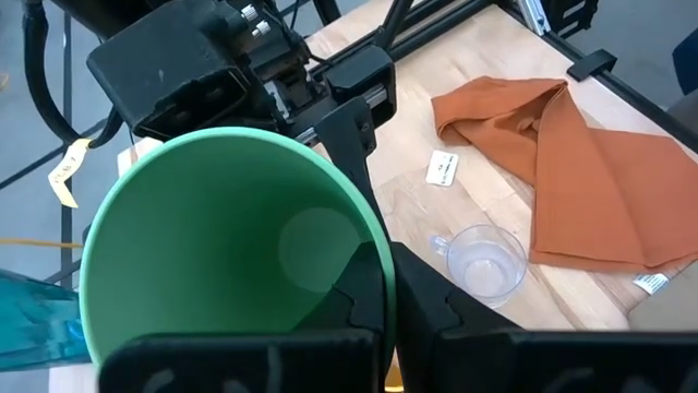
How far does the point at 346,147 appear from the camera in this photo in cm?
18.4

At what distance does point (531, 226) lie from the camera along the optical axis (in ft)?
1.387

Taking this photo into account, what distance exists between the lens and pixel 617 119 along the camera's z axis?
17.70 inches

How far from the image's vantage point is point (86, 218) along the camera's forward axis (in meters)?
2.015

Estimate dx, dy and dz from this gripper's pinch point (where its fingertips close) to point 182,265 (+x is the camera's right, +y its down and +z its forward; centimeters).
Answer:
(-7.3, 0.5, 2.1)

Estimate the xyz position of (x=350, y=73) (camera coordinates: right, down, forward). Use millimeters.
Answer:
(-1, -67, 186)

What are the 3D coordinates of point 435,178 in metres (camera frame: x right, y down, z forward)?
(0.116, -0.030, 0.488)

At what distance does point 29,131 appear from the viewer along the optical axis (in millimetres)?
2579

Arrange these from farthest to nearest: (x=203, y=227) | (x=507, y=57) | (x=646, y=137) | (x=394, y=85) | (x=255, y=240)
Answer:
(x=507, y=57) → (x=646, y=137) → (x=394, y=85) → (x=255, y=240) → (x=203, y=227)

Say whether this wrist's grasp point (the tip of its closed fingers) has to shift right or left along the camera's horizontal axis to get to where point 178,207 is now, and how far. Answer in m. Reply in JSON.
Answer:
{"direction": "left", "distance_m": 0.070}

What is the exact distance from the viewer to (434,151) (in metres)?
0.507

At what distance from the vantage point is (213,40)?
149 mm

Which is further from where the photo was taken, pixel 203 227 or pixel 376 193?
pixel 376 193

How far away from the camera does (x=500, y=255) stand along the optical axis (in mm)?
417

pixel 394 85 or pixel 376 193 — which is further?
pixel 376 193

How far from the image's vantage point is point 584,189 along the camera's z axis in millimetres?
407

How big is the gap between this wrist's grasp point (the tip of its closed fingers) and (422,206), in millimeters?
375

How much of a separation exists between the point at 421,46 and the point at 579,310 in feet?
1.532

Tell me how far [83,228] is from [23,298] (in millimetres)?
2123

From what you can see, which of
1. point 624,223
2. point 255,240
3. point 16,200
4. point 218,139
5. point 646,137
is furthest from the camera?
point 16,200

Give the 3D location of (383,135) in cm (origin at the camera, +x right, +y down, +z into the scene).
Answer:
(4.9, -9.9, 54.7)

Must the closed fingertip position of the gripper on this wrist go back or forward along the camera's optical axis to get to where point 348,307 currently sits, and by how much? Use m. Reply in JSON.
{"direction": "back", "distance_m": 0.043}

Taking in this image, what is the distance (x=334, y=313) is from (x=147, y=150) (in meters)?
0.764

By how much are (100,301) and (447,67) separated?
579 millimetres

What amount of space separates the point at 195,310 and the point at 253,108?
0.103 metres

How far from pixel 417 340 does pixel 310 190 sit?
0.316ft

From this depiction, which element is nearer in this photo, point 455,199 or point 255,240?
point 255,240
